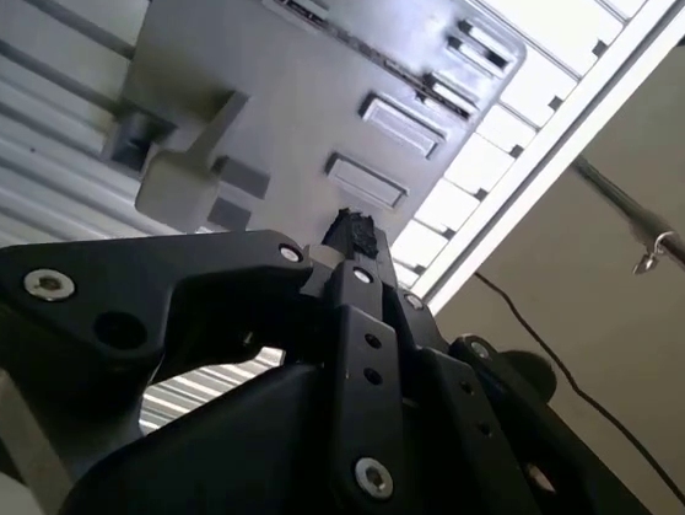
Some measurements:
Q: Find the distance between the tray @ x=270, y=103 and the camera.
A. 18 inches B. 13 inches
A: B
Q: Does the surface at x=281, y=89 lie beyond 7.4 inches of the camera?
A. No B. Yes
A: B
Q: The surface at x=557, y=411 vs the ram @ x=376, y=52: how much deeper into the scene is the first?
A. 31 inches B. 55 inches
A: B
